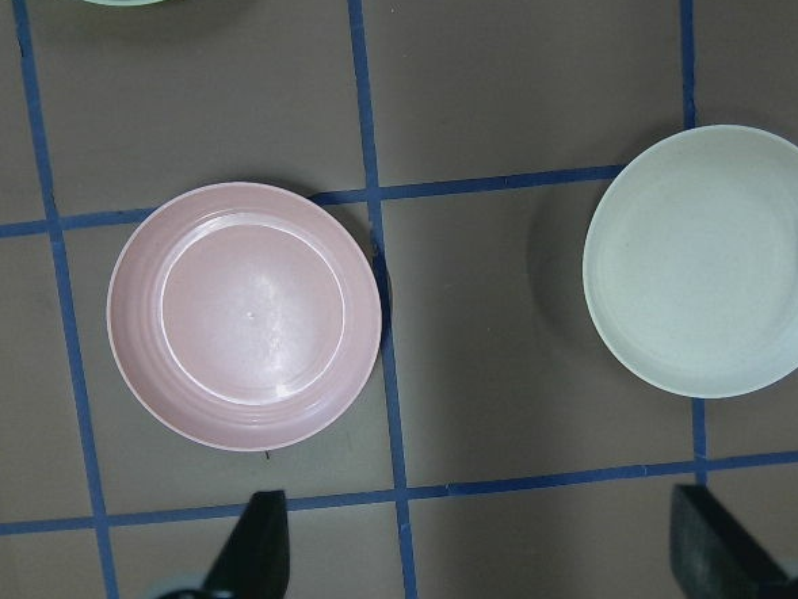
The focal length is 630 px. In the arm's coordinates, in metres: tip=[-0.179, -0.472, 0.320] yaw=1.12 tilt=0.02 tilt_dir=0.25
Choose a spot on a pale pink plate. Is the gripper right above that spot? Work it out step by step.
Pale pink plate: pixel (243, 304)
Where the gripper would land: (438, 299)
Offset right in the picture ~ -0.151 m
Offset up in the picture ~ -0.002 m
Picture right, in the arm's axes = (cos(yaw), sin(yaw)) = (cos(1.12), sin(1.12)) = (0.436, 0.900)
Picture up, in the arm's axes = (-sin(yaw), cos(yaw)) = (-0.900, 0.436)
Move = offset right * picture right + offset up * picture up = -0.151 * (0.436, 0.900) + (-0.002) * (-0.900, 0.436) = (-0.064, -0.137) m
Target = tip + move = (-0.179, -0.472) + (-0.064, -0.137) = (-0.243, -0.609) m
Length of the move = sqrt((-0.064)**2 + (-0.137)**2) = 0.151 m
Lined up (within 0.02 m)? 0.151 >= 0.02, so no
